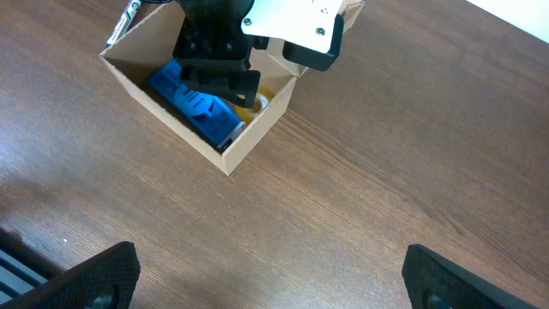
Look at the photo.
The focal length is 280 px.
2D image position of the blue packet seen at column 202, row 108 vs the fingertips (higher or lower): higher
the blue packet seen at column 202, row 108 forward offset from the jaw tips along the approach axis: 31.0 centimetres
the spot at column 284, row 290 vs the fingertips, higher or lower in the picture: lower
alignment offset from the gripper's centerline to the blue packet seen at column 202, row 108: left by 9.9 centimetres, down by 3.4 centimetres
